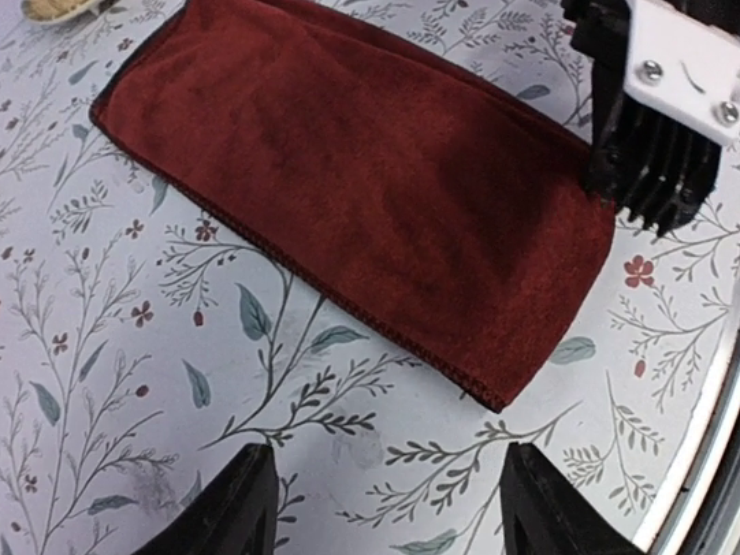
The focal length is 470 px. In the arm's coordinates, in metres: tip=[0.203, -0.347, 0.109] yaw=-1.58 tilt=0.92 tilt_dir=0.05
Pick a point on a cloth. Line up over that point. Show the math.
Cloth: pixel (402, 183)
Where the gripper would land: (408, 459)
Error right in the picture ~ 0.000 m
Error up in the picture ~ 0.131 m
Picture right, in the arm's axes = (cos(yaw), sin(yaw)) = (cos(-1.58), sin(-1.58)) = (-0.009, -1.000)
Picture up, in the arm's axes = (-sin(yaw), cos(yaw)) = (1.000, -0.009)
Move = error right * picture right + error up * picture up = 0.000 * (-0.009, -1.000) + 0.131 * (1.000, -0.009) = (0.131, -0.001) m
New position = tip + move = (0.203, -0.347) + (0.131, -0.001) = (0.334, -0.348) m
Distance to move = sqrt(0.131**2 + (-0.001)**2) = 0.131 m
Lined up already (within 0.02 m)? 0.131 >= 0.02, so no
